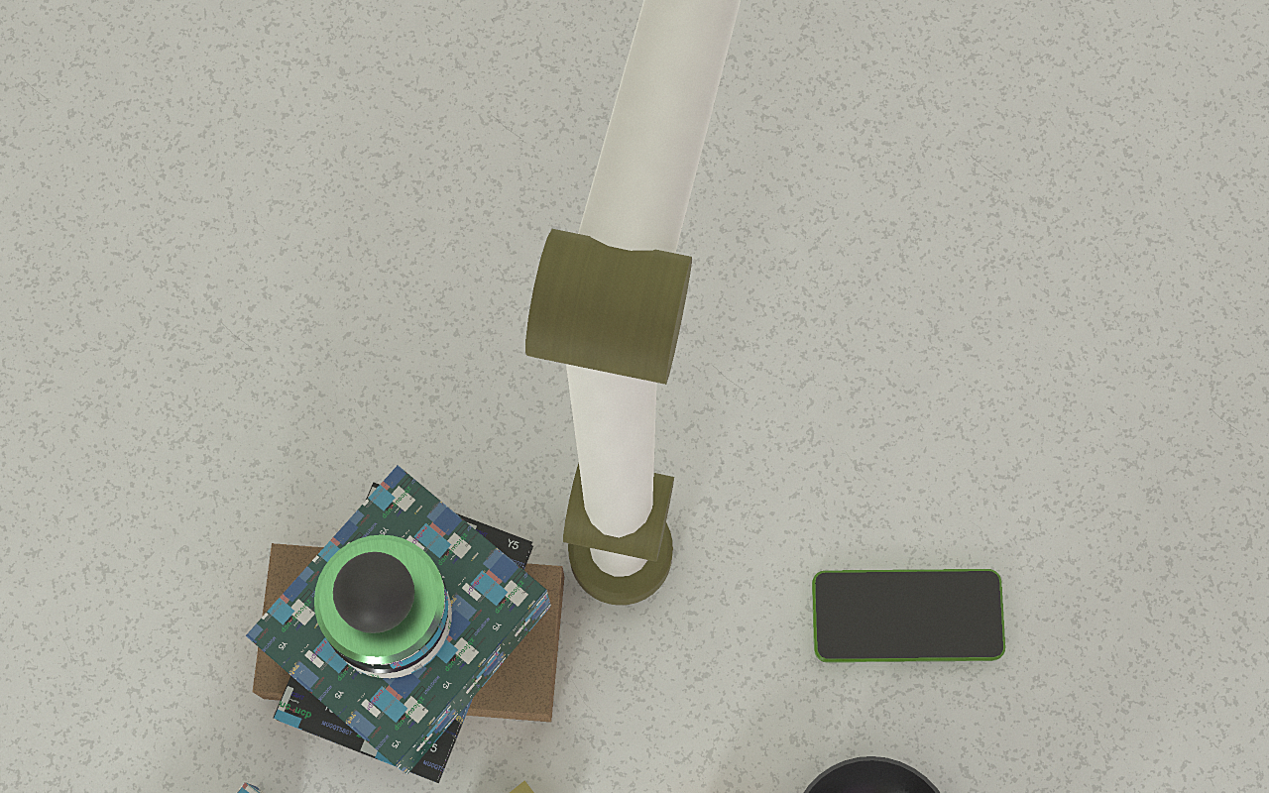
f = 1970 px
distance camera the surface at (843, 786)
A rough figure will do. Reply in plain English. -> I'd estimate 1.4 m.
Is it the ball seen at (374, 592) or the phone seen at (908, 616) that's farther from the camera? Reply in plain English. -> The phone is further away.
how far between the ball seen at (374, 592) and the surface at (960, 347)
A rough figure will do. Reply in plain English. -> Close to 0.5 m.
If I'm looking through this camera, how far away is the surface at (960, 347)? A rough figure will do. Reply in plain English. -> It's roughly 1.5 m from the lens.
If I'm looking through this camera, how far away is the box seen at (468, 649)? A rough figure will do. Reply in plain English. -> Around 1.3 m.
